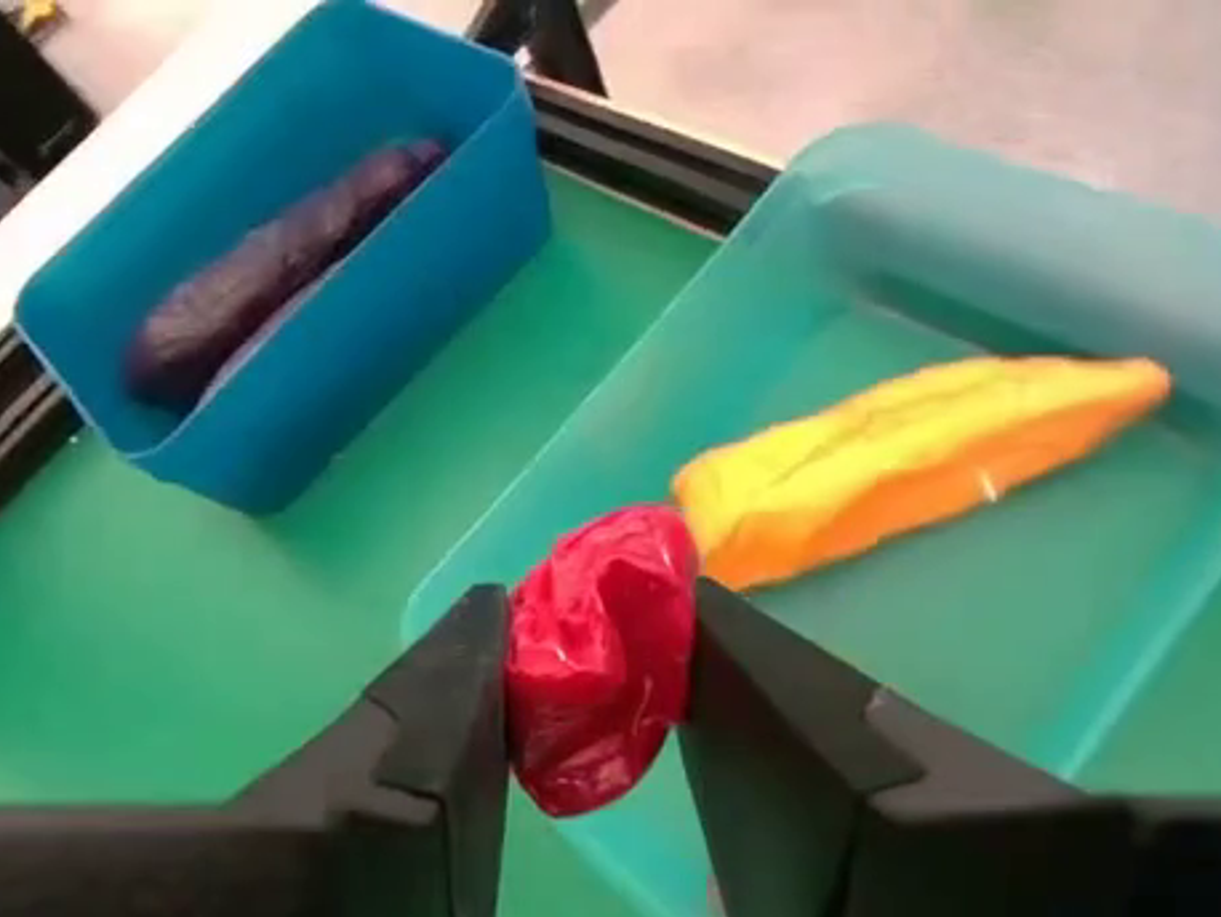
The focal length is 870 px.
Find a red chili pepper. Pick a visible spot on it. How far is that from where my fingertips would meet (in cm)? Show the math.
Where the fingertips would meet: pixel (574, 627), depth ≈ 10.9 cm
Red chili pepper: pixel (598, 657), depth ≈ 9.3 cm
Forward = object depth − fingertip depth = 9.3 − 10.9 = -1.6 cm
Right of the fingertips ≈ 0.1 cm
Down from the fingertips ≈ 0.0 cm
Straight-line distance = √(forward² + right² + down²) = √((-1.6)² + 0.1² + 0.0²) = 1.6 cm
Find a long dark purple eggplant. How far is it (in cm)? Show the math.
Position in the image: (275, 257)
Edges: (132, 396), (389, 144)
Apparent size = √((389 − 132)² + (396 − 144)²) = 360 px
Actual size ≈ 14.5 cm
Distance = focal length × actual size ÷ apparent size = 870 × 14.5 ÷ 360 = 35.0 cm
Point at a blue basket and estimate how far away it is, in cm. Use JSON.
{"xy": [329, 350], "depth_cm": 30.6}
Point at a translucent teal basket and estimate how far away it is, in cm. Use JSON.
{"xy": [1134, 278], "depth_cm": 21.0}
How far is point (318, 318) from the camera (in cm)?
29.5
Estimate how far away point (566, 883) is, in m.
0.240
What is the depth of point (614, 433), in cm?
23.8
